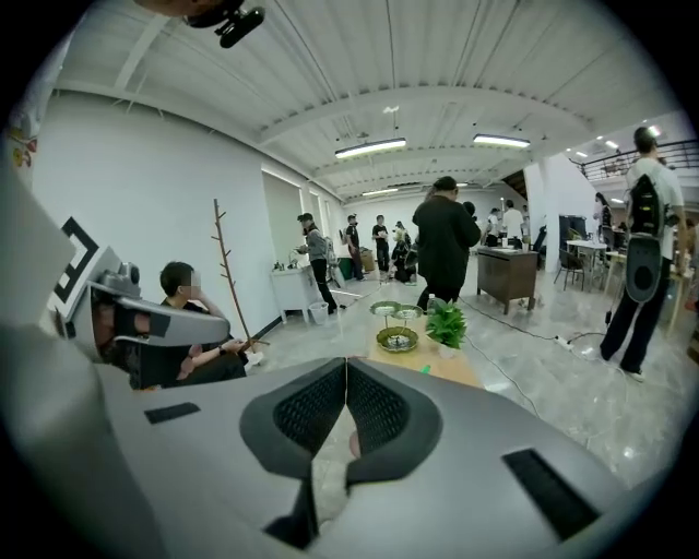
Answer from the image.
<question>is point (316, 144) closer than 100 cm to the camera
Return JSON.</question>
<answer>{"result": false}</answer>
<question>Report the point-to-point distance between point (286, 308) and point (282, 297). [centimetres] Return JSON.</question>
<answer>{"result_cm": 19}</answer>
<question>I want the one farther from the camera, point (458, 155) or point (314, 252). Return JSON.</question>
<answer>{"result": "point (458, 155)"}</answer>
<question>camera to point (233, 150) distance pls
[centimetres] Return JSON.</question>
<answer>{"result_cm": 162}</answer>
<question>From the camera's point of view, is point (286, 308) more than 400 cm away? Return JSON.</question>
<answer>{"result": false}</answer>
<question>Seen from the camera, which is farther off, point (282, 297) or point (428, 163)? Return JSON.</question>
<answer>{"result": "point (428, 163)"}</answer>
